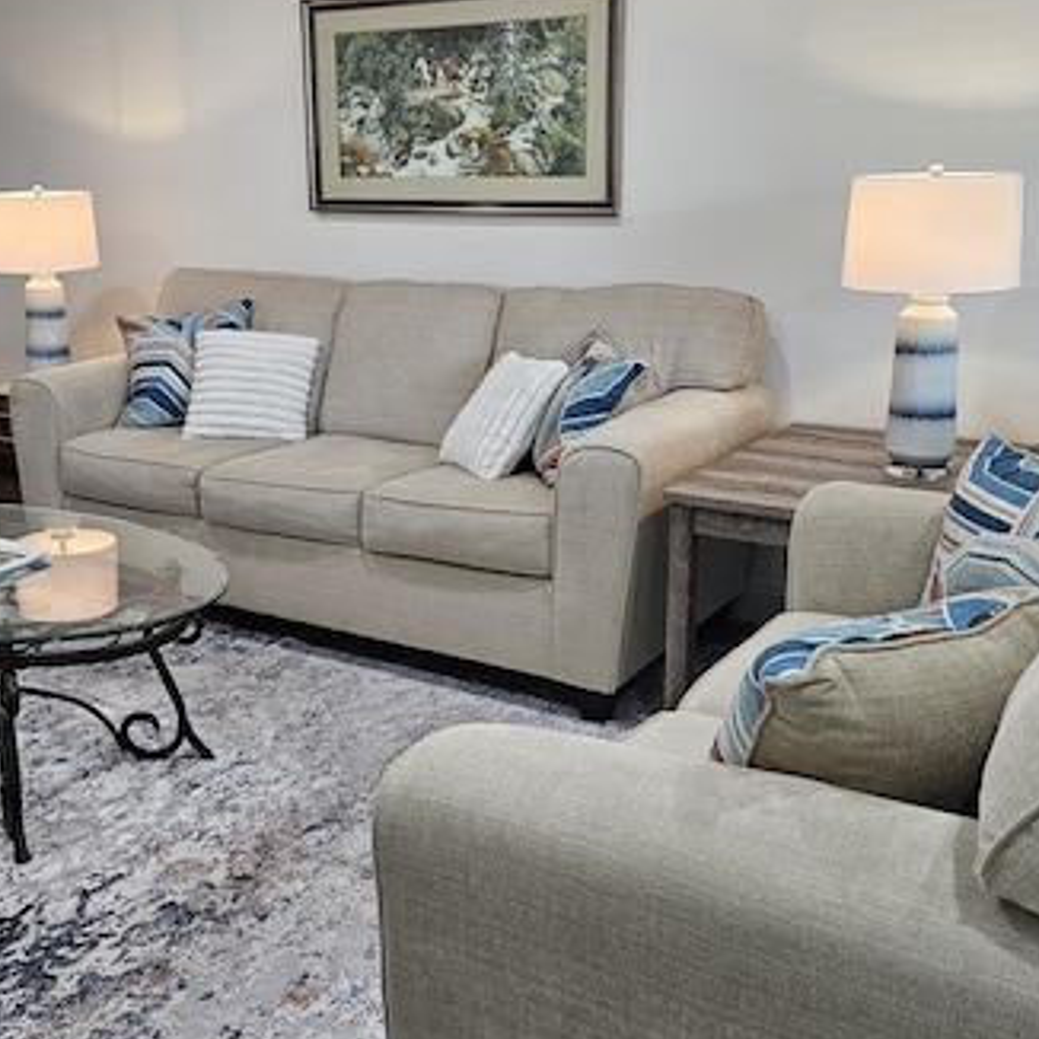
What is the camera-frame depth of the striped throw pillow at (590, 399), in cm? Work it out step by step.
Edge pixels: (629, 353), (547, 485)
Physical size across the view ≈ 38.2 cm
Size in pixels = √((629 - 547)² + (485 - 353)²) = 155 px
Focal length ≈ 1360 px
Depth = focal length × physical size / size in pixels = 1360 × 38.2 / 155 = 335.2 cm
